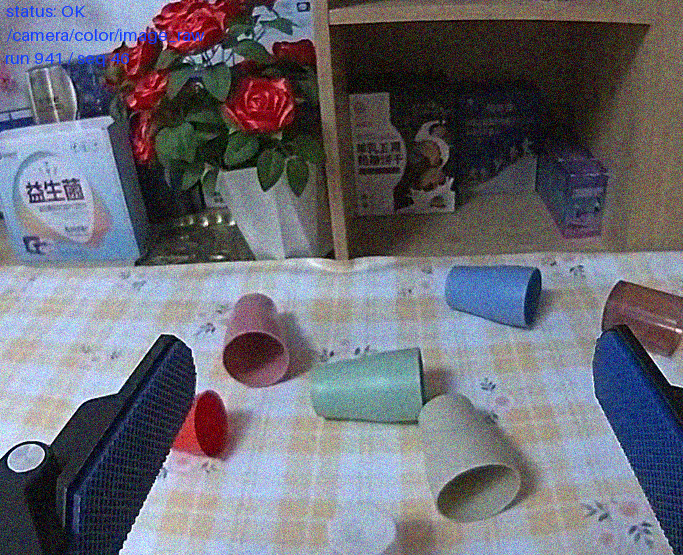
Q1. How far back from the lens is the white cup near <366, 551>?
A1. 35.2 centimeters

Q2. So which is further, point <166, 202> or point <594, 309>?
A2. point <166, 202>

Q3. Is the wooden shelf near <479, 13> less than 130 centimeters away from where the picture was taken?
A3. yes

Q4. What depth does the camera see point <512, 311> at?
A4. 61.5 centimeters

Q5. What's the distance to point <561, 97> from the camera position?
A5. 95.5 centimeters

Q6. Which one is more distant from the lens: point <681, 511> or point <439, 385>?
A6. point <439, 385>

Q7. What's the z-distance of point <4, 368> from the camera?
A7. 63.3 centimeters

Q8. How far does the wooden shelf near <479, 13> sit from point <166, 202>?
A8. 67.2 centimeters

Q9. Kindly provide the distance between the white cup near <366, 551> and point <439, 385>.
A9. 25.5 centimeters

